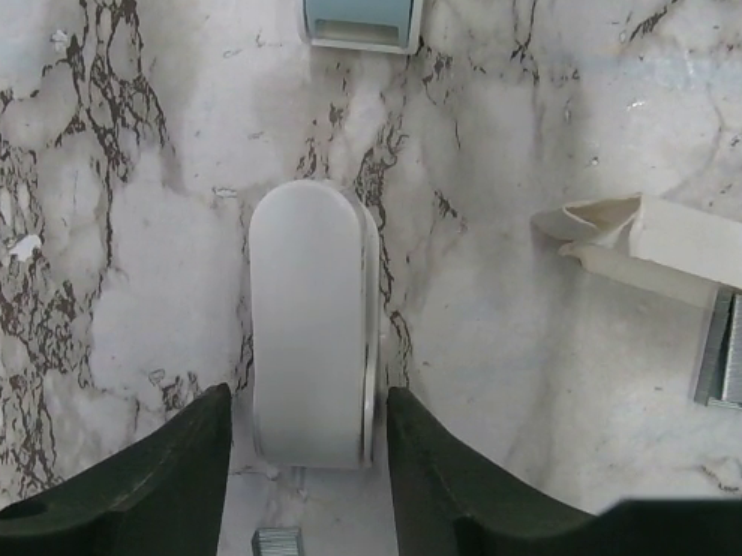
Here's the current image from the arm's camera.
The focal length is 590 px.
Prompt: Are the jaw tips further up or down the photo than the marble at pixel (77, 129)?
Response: down

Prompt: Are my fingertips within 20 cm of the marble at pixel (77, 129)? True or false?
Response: true

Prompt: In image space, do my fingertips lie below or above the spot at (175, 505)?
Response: above

